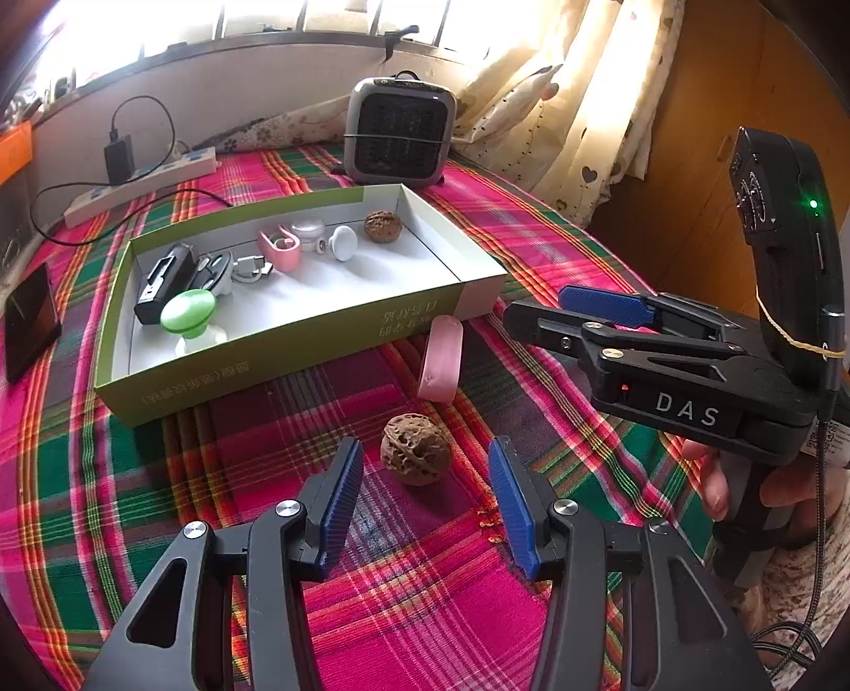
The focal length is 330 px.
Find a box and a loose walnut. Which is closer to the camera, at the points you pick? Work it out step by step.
Box: at (298, 354), depth ≈ 15.3 cm
Loose walnut: at (416, 449), depth ≈ 12.6 cm
Compare the depths: 12.6 < 15.3
Closer: loose walnut
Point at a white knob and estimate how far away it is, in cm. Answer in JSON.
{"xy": [343, 242], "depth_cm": 21.6}
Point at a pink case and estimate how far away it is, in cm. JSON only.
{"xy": [441, 359], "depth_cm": 16.2}
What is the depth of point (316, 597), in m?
0.099
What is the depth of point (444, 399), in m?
0.160
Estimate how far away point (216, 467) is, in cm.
12.2
